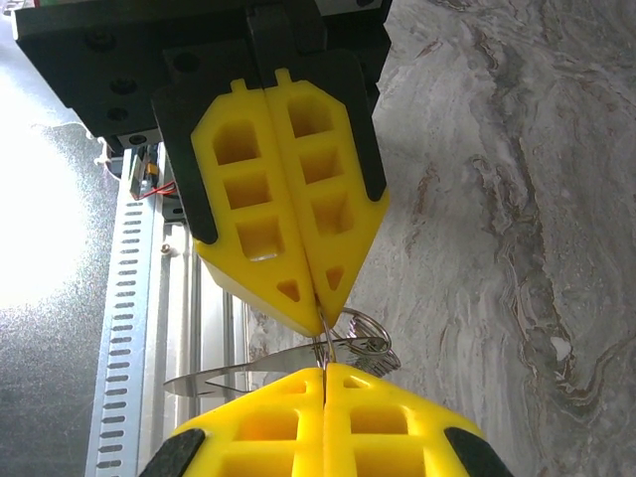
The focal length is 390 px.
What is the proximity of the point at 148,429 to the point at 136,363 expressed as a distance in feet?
0.186

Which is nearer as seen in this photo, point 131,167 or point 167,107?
point 167,107

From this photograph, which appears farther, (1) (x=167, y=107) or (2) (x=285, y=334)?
(2) (x=285, y=334)

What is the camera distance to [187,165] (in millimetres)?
90

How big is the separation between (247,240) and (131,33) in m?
0.057

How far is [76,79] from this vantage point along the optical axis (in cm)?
9.8

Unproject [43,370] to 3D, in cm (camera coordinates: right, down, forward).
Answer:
(-24.0, 11.4, 33.3)

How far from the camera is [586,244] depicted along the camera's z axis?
0.410 metres

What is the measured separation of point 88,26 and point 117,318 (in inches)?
12.76

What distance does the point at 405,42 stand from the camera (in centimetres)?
53.4

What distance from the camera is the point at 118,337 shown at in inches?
13.73

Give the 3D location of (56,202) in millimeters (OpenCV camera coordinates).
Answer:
(-276, -39, 404)

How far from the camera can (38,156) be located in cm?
42.6

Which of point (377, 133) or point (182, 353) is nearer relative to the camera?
point (182, 353)

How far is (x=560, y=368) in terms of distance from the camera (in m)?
0.354

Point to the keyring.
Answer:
(369,338)

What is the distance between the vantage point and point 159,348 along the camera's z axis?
0.346 meters

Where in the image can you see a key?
(238, 371)

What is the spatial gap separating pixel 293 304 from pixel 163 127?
5.2cm
